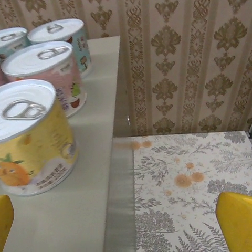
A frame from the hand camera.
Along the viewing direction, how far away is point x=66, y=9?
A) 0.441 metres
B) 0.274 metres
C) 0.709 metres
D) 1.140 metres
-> A
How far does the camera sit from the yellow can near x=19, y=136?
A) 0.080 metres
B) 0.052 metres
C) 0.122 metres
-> C
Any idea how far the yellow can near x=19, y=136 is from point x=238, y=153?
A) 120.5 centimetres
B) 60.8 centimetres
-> B
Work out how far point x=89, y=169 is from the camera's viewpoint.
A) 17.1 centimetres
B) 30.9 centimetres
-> A
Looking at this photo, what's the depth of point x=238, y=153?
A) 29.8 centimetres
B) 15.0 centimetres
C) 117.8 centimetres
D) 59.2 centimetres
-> D
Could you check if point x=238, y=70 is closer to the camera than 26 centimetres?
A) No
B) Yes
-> A
